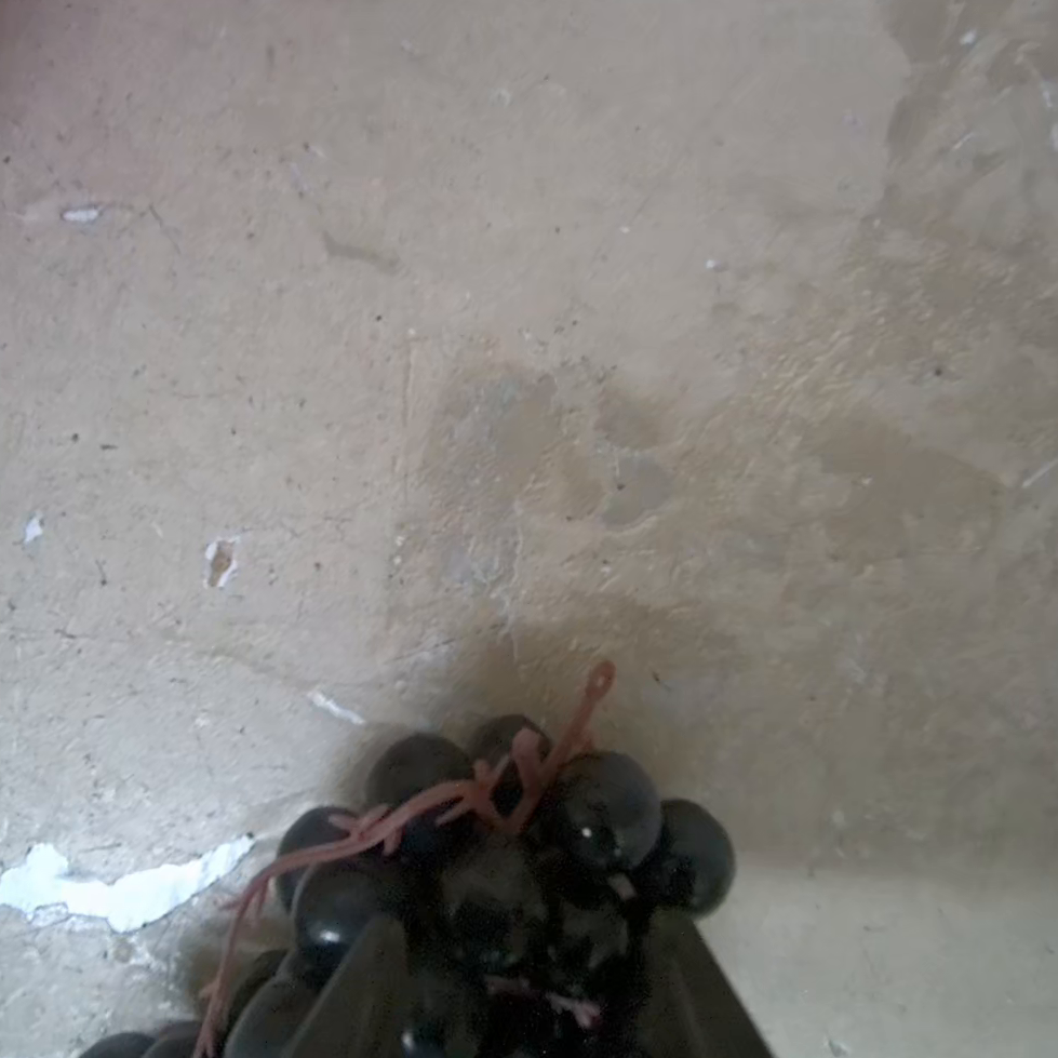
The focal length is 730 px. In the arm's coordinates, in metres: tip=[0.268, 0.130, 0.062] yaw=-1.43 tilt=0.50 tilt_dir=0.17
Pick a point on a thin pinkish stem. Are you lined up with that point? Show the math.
Thin pinkish stem: at (460, 798)
Going straight down, the gripper lands at: (514, 919)
Gap right in the picture ≈ -0.008 m
Gap up in the picture ≈ 0.014 m
Picture right, in the arm's axes = (cos(yaw), sin(yaw)) = (cos(-1.43), sin(-1.43)) = (0.140, -0.990)
Picture up, in the arm's axes = (-sin(yaw), cos(yaw)) = (0.990, 0.140)
Move = gap right * picture right + gap up * picture up = -0.008 * (0.140, -0.990) + 0.014 * (0.990, 0.140) = (0.013, 0.010) m
New position = tip + move = (0.268, 0.130) + (0.013, 0.010) = (0.281, 0.140) m
Length of the move = sqrt(0.013^2 + 0.010^2) = 0.016 m
Lined up (within 0.02 m)? 0.016 < 0.02, so yes
